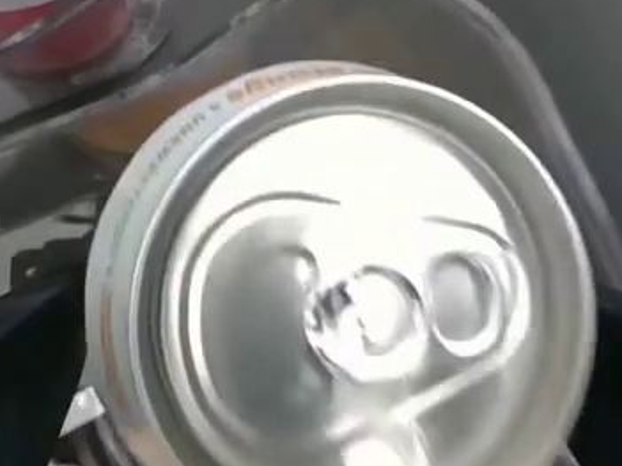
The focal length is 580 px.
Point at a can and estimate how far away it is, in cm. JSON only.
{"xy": [341, 302], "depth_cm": 7.4}
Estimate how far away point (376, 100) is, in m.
0.080
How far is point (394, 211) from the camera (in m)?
0.076
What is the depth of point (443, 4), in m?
0.217
